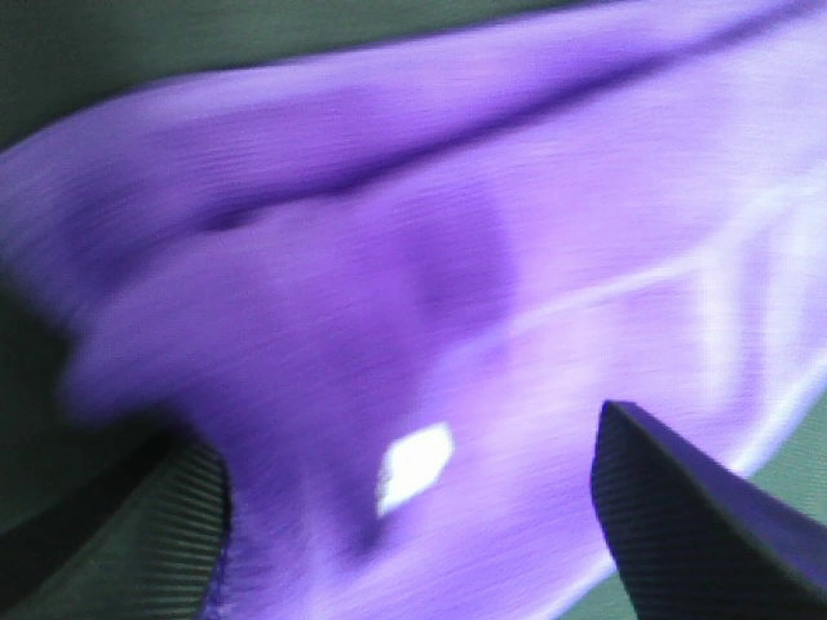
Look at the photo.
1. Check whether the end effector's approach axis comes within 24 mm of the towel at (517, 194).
No
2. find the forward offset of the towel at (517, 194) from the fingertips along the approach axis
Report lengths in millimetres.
33
